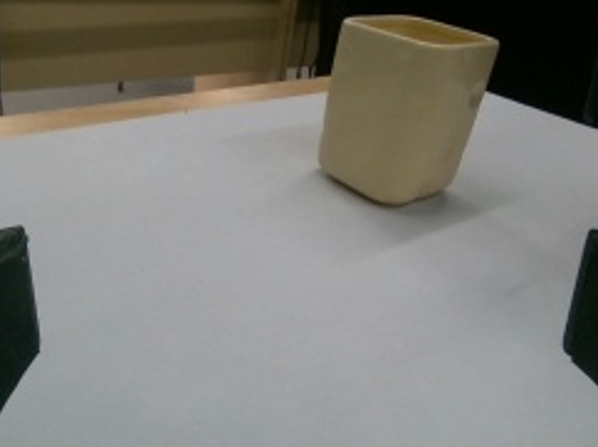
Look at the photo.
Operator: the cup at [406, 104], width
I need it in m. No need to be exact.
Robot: 0.10 m
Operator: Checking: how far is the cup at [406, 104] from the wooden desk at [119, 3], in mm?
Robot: 1512 mm
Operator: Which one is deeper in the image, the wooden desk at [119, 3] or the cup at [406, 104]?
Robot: the wooden desk
